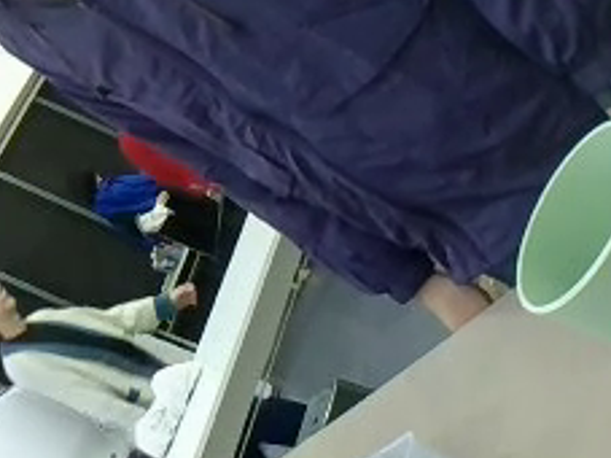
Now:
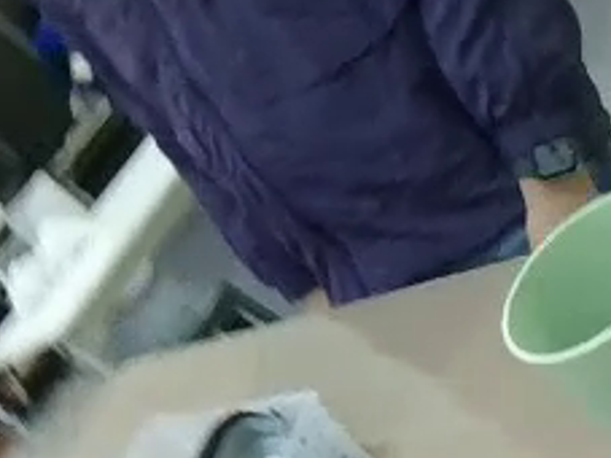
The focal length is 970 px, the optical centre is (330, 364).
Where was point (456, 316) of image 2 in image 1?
[527, 324]
